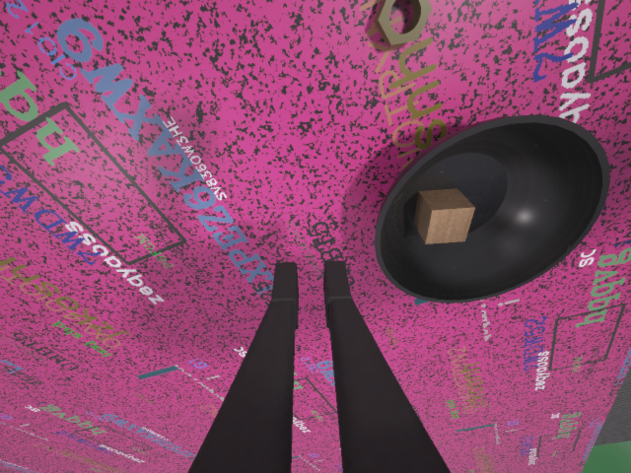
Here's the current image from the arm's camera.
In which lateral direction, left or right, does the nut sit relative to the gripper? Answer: right
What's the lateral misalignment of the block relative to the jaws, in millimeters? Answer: right by 74 mm
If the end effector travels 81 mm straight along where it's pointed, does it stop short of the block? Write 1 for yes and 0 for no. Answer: 0
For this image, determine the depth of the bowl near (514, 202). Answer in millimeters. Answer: 168 mm
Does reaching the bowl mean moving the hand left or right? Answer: right
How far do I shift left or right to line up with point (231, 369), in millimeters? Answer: left by 85 mm
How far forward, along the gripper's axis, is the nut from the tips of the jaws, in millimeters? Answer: 66 mm
